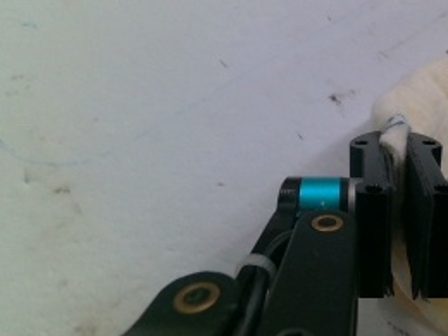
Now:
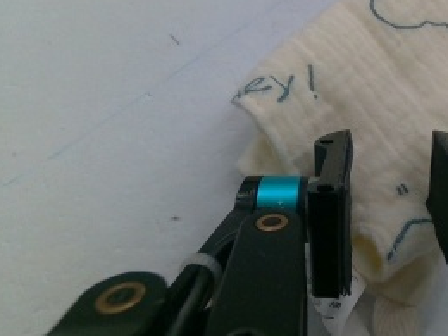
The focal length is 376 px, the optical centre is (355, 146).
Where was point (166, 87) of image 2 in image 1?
[215, 95]
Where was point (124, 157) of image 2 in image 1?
[184, 141]
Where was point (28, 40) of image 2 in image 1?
[118, 59]
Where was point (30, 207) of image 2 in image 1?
[116, 171]
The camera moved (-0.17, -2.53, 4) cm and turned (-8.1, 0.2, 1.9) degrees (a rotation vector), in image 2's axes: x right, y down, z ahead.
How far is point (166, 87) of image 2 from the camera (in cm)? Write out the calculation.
Match in image 1: (215, 95)
Lens distortion: small
Without the rotation = (215, 95) rotated by (8.1, -0.2, -1.9) degrees = (207, 44)
Shift in y = 44 - 87 = -43 px
Pixels from centre = 44 - 146 = -102 px
Depth = (focal length * move down - pixels from centre * move ahead) / shift = (376 * (-2.53) - (-102) * 4) / (-43) = (-951.28 - (-408)) / (-43) = -543.28 / (-43) = 12.6 cm
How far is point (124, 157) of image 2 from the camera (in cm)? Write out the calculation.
Match in image 1: (184, 141)
Lens distortion: small
Without the rotation = (184, 141) rotated by (8.1, -0.2, -1.9) degrees = (180, 93)
Shift in y = 93 - 157 = -64 px
Pixels from centre = 93 - 146 = -53 px
Depth = (focal length * move down - pixels from centre * move ahead) / shift = (376 * (-2.53) - (-53) * 4) / (-64) = (-951.28 - (-212)) / (-64) = -739.28 / (-64) = 11.6 cm
